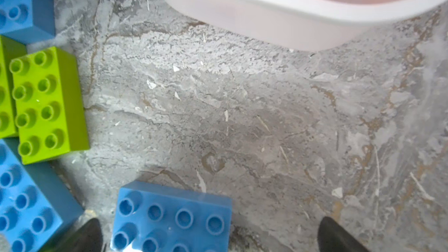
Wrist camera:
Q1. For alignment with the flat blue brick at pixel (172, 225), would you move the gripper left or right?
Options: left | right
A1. left

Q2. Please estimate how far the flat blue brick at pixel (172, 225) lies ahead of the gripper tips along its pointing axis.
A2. 0.6 inches

